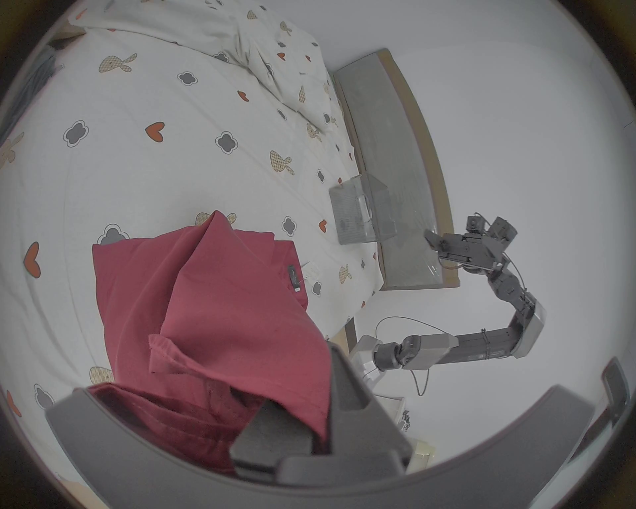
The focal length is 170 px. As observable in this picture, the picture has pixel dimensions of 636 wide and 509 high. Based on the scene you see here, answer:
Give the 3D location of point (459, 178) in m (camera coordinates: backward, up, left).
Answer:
(-0.704, 0.411, -0.753)

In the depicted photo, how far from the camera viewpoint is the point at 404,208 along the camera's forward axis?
2.621 ft

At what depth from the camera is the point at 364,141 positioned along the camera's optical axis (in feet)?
2.770

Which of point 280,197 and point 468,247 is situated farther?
point 280,197

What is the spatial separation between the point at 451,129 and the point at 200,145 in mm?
1151

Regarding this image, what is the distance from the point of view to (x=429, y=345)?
1.227 ft

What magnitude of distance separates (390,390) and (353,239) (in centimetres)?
150.0

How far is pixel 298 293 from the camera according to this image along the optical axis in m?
0.366

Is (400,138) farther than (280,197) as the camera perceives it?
Yes

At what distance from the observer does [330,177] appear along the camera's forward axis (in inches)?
24.05

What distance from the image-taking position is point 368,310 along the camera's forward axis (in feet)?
3.943

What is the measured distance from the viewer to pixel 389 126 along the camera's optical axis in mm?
748

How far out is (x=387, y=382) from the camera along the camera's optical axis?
1.227 metres

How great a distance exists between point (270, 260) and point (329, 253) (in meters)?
0.269

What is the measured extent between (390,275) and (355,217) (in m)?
0.507

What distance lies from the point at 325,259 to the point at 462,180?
0.867 metres

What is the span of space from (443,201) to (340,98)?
0.884 metres

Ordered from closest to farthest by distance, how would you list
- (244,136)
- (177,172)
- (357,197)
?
(177,172)
(244,136)
(357,197)

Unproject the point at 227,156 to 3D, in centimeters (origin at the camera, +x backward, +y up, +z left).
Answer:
(-29.1, 19.9, 18.1)

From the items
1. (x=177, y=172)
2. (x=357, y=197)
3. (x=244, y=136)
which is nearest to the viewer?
(x=177, y=172)

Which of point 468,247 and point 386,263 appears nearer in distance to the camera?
point 468,247

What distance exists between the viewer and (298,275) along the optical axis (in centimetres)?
37.4

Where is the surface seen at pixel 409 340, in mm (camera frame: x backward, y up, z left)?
(-431, -243, -265)
